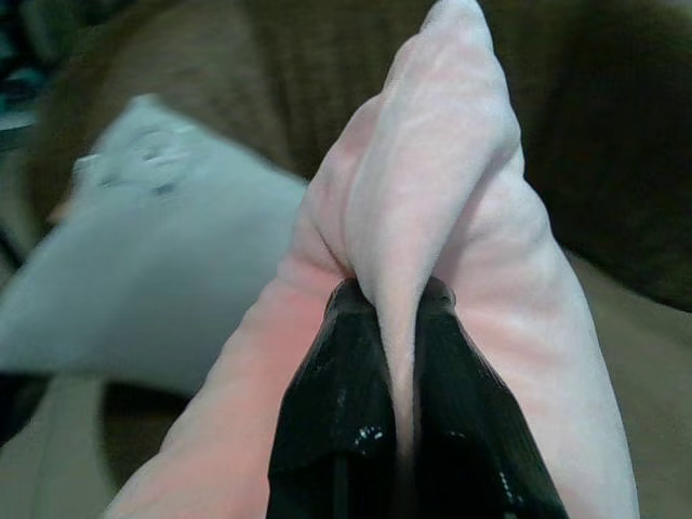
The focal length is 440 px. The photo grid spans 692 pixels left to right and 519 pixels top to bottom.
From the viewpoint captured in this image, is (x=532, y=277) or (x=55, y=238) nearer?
(x=532, y=277)

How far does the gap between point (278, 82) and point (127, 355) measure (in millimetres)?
392

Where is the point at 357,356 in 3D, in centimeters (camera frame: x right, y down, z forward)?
(0.1, 1.4, 6.4)

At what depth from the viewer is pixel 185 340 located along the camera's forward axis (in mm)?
339

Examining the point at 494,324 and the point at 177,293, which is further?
the point at 177,293

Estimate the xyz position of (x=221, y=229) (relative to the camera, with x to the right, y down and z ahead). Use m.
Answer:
(-0.103, -0.024, 0.355)

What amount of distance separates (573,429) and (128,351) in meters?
0.331

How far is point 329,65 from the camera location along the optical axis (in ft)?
1.930

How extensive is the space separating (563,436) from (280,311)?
80 millimetres

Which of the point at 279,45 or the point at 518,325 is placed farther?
the point at 279,45

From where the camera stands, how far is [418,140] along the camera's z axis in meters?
0.092

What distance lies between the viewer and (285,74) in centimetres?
57.7

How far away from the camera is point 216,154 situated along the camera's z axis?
0.406m

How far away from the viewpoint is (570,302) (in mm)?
119

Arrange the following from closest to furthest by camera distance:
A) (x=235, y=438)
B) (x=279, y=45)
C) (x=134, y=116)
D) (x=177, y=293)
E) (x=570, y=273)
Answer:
1. (x=235, y=438)
2. (x=570, y=273)
3. (x=177, y=293)
4. (x=134, y=116)
5. (x=279, y=45)

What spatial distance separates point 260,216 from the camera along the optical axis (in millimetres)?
368

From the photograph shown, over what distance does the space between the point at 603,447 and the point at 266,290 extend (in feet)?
0.332

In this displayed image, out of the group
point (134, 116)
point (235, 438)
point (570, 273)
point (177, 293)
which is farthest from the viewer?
point (134, 116)

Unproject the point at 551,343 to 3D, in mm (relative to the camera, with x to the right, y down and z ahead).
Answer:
(51, 21, 112)

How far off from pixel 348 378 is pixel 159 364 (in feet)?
1.076

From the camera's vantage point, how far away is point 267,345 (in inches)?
4.95

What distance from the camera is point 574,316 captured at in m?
0.118

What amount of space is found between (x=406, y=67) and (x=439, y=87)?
0.011m
